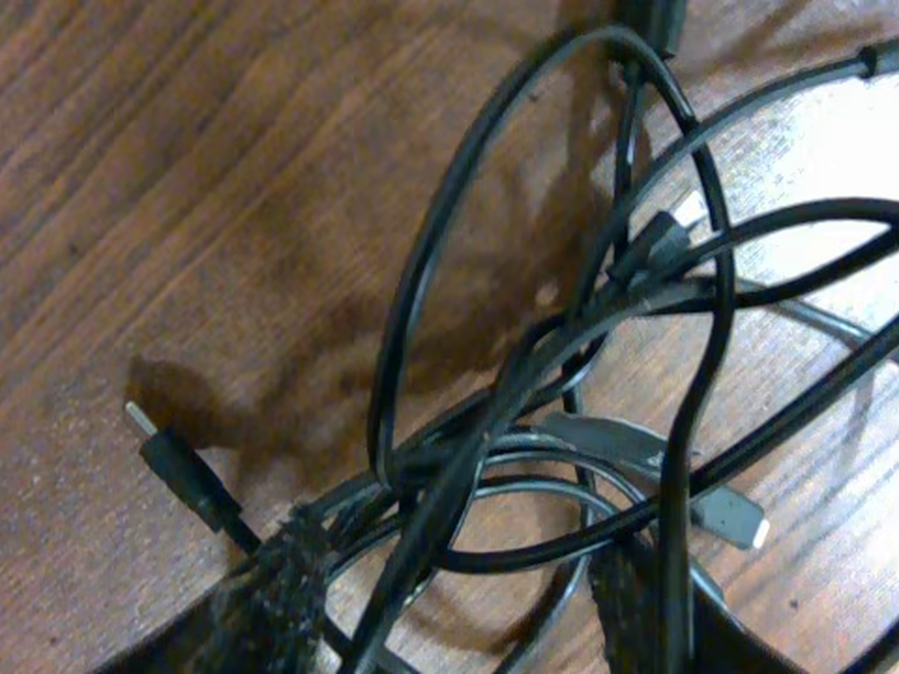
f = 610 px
The side of the gripper that the black connector at (176, 461) is on is the left.
Along the tool axis, the black connector at (176, 461) sits beyond the tool tip by 2.4 centimeters.
